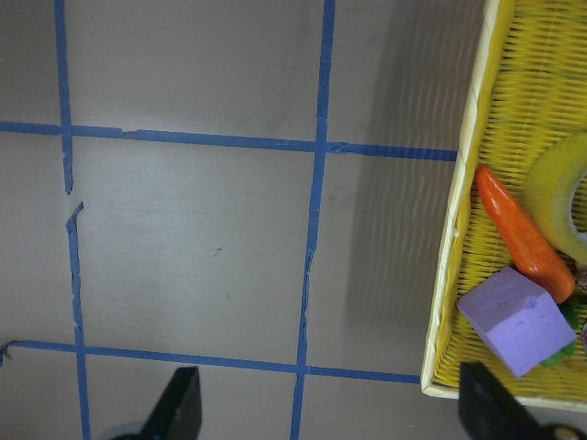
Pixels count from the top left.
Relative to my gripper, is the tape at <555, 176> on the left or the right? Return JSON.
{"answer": "right"}
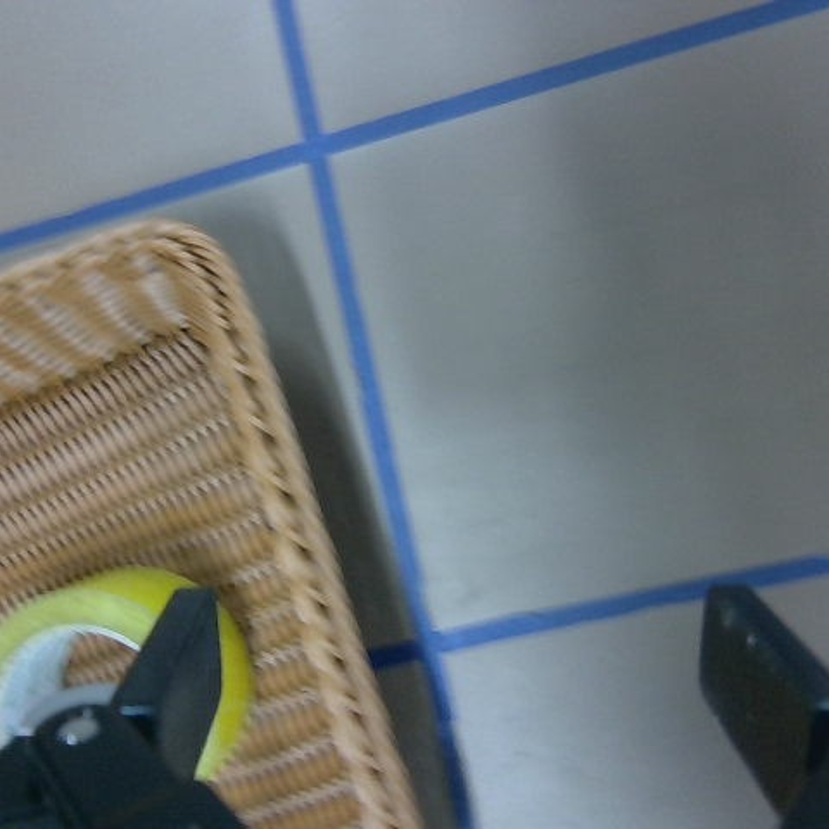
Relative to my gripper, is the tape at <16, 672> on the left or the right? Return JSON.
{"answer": "left"}
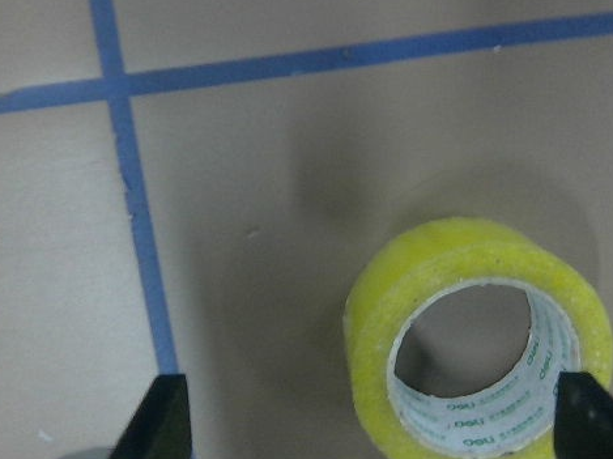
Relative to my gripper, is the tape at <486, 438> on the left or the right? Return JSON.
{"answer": "right"}
